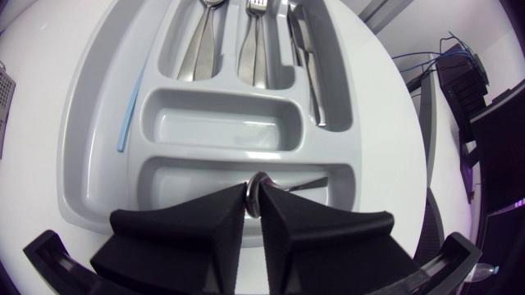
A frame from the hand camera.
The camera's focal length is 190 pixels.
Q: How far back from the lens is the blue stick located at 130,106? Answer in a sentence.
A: It's roughly 15.4 cm from the lens.
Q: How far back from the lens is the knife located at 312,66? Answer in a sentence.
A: It's roughly 22.0 cm from the lens.
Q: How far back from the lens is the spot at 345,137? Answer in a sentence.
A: It's roughly 16.2 cm from the lens.
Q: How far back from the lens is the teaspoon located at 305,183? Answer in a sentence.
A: It's roughly 17.8 cm from the lens.
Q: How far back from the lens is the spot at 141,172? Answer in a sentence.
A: It's roughly 11.5 cm from the lens.
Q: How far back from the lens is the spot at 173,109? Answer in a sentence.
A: It's roughly 15.2 cm from the lens.
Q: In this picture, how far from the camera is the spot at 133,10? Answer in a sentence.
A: It's about 18.6 cm away.
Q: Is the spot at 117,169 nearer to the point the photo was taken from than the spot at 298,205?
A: No
